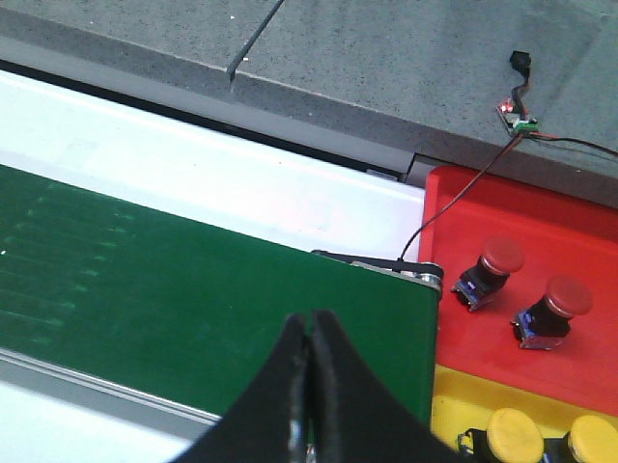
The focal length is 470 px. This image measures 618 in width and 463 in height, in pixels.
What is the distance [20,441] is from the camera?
34.5 cm

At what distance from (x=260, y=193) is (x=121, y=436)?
27.7 centimetres

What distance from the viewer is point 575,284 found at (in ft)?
1.338

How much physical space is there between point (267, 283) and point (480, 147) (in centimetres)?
27.8

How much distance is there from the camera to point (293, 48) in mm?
563

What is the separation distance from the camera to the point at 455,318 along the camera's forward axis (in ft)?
1.512

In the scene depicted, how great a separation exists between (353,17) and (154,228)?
41.1cm

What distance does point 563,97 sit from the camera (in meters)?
0.576

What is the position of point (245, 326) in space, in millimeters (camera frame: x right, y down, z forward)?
(-45, 78, 351)

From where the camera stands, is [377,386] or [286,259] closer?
[377,386]

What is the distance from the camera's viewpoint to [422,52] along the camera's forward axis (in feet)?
1.970

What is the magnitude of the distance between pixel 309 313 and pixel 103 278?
15.7cm

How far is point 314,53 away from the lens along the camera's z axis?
56.2 cm

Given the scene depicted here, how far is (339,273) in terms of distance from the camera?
0.392 meters

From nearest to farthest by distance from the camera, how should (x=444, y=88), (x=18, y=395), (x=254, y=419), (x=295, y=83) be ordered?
(x=254, y=419) → (x=18, y=395) → (x=295, y=83) → (x=444, y=88)

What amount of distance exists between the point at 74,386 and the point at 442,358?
0.925 ft

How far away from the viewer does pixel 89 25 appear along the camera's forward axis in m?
0.533

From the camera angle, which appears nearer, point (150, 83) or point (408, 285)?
point (408, 285)

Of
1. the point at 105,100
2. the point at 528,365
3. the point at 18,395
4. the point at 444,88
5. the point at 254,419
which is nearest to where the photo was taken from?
the point at 254,419

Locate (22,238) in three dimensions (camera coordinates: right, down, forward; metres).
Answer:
(-0.221, 0.014, 0.374)

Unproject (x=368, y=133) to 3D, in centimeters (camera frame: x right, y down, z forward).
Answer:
(6.9, -9.7, 52.9)

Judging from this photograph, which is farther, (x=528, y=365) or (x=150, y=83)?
(x=150, y=83)

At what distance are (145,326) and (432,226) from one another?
0.985 feet
